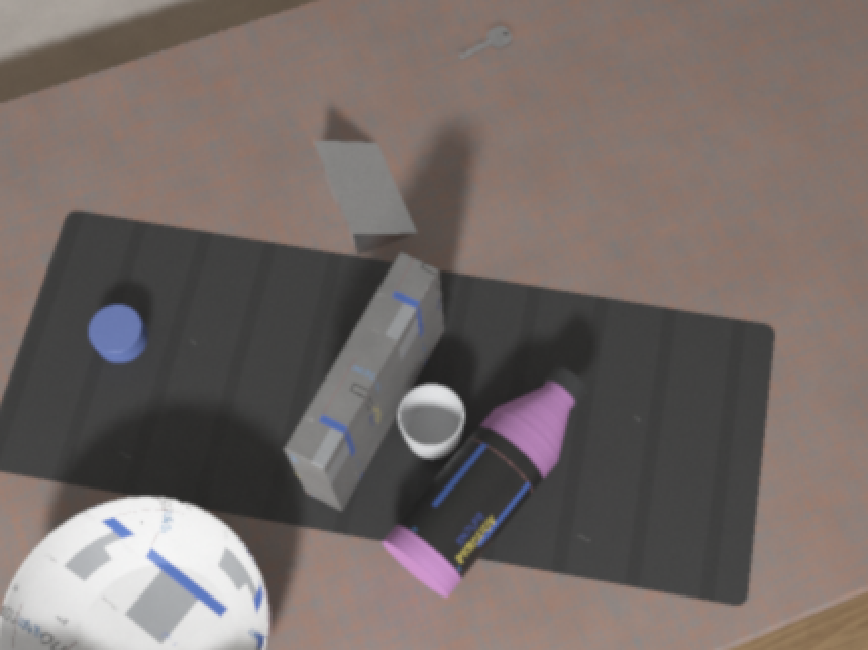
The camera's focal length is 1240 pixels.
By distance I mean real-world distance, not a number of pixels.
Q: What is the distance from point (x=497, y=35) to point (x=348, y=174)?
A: About 19.4 cm
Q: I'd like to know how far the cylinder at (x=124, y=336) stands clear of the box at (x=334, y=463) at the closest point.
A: About 17.2 cm
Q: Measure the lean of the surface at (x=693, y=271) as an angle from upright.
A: About 90°
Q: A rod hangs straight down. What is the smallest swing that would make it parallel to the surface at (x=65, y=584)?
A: About 39°
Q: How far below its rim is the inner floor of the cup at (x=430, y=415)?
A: About 3.7 cm
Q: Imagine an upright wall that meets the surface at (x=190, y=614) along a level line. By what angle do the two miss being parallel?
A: About 90°
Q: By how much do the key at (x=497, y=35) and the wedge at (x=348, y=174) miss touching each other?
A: About 10.7 cm
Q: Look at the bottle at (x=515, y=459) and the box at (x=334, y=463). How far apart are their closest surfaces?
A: About 4.5 cm
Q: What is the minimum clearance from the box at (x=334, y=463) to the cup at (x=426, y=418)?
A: About 0.7 cm
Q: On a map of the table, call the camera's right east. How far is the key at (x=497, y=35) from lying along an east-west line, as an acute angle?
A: About 29°
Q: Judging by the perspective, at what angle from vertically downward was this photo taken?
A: About 23°
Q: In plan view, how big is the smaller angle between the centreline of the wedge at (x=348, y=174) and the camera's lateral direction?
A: About 68°
